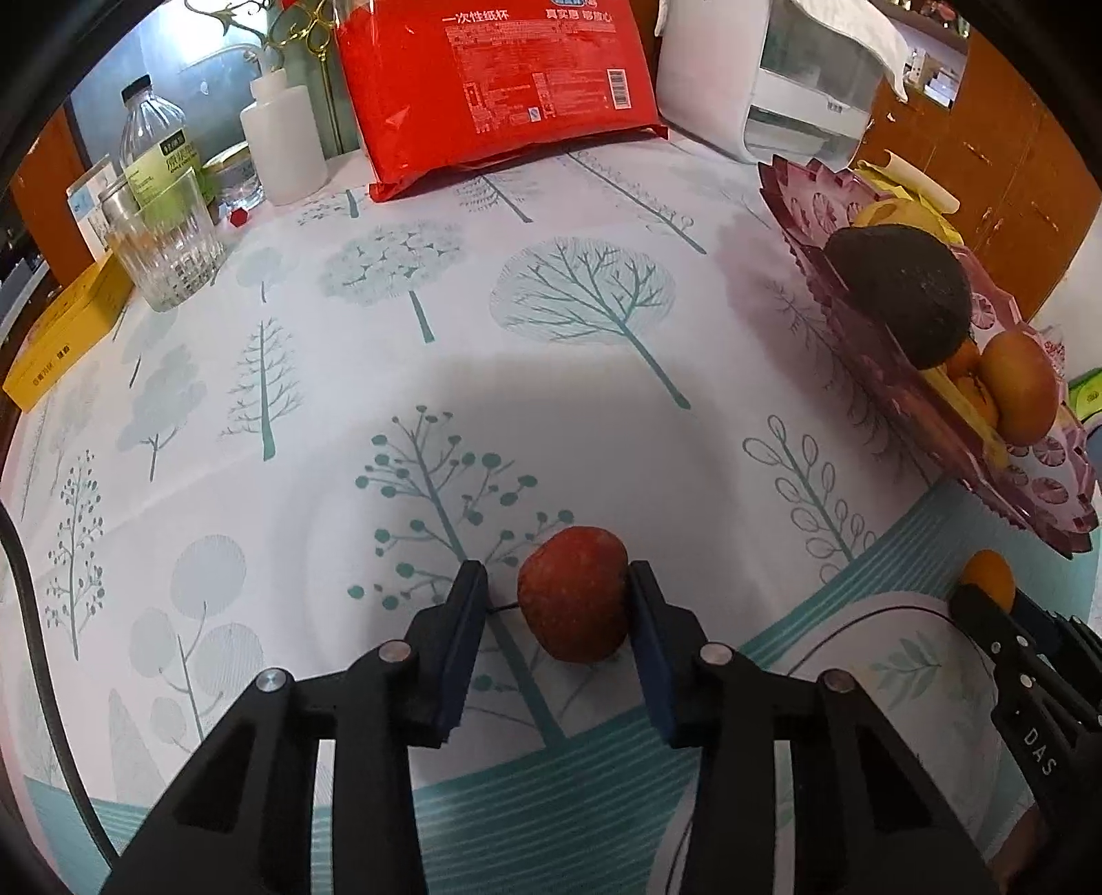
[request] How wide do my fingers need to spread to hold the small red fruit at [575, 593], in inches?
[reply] Around 1.1 in
